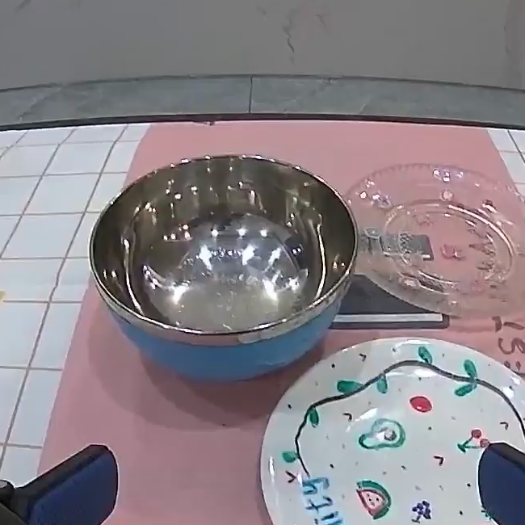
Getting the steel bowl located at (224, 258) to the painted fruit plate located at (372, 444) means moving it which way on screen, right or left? right
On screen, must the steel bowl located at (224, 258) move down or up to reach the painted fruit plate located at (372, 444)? down
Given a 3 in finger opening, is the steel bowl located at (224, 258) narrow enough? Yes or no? no
